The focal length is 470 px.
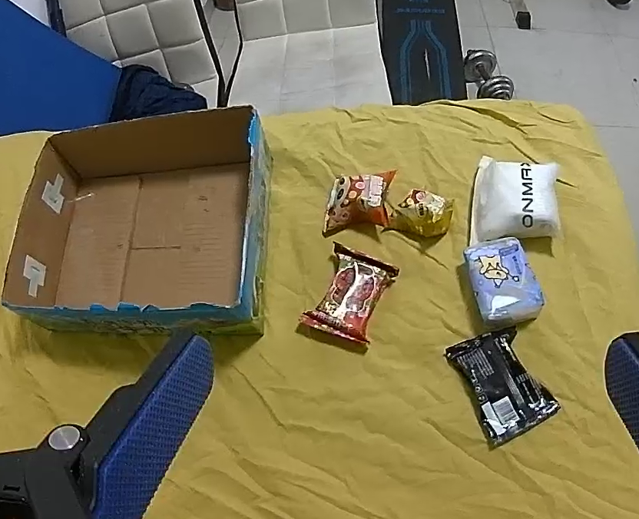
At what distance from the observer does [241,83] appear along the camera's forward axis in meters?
1.18

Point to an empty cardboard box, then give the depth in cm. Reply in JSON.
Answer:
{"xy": [253, 209], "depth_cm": 50.4}

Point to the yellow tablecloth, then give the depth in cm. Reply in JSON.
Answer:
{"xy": [350, 449], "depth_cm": 48.4}

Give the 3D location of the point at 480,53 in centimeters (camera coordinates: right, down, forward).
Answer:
(57.3, -75.0, 154.6)

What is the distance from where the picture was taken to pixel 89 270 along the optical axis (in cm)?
61.9

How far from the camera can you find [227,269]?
0.59 meters

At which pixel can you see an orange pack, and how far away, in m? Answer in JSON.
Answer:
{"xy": [357, 203], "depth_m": 0.568}

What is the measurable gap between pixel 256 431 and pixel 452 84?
1351 millimetres

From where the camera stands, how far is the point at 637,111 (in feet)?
4.88

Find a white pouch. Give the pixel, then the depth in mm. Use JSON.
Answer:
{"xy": [517, 199], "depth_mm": 522}

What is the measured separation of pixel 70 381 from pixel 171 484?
7.51 inches

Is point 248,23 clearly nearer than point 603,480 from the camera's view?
No

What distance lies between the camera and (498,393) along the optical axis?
46.7cm

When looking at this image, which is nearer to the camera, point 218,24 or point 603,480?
point 603,480

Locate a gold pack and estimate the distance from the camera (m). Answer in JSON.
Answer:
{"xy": [425, 212], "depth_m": 0.553}

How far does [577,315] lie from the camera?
0.50 m

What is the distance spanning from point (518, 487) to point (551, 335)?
0.18 meters

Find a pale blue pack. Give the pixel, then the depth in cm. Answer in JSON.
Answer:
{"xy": [504, 280], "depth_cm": 49.9}

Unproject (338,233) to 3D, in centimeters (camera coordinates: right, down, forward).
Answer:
(2.3, -3.3, 59.7)

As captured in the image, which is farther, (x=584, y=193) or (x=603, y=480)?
(x=584, y=193)

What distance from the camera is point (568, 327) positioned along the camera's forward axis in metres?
0.49

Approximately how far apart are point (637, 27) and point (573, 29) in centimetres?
38.9

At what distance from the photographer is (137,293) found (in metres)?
0.60
